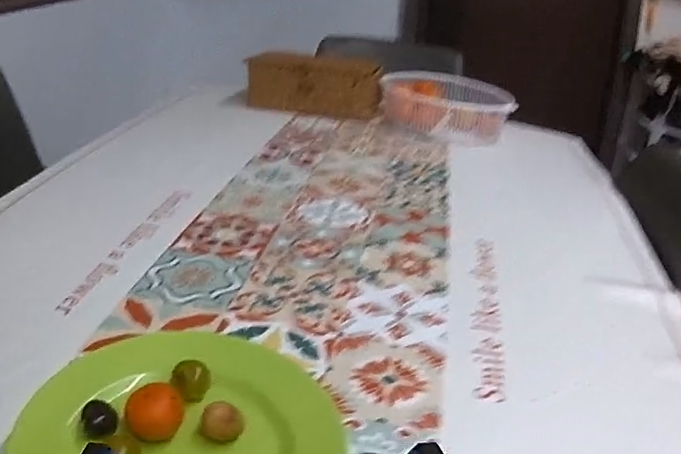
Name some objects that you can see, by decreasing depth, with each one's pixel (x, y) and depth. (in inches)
- dark gray chair: [392, 55]; 47.0 in
- brown box: [329, 86]; 38.4 in
- white plastic basket: [447, 108]; 35.3 in
- green round fruit: [192, 378]; 14.7 in
- orange fruit: [154, 412]; 13.4 in

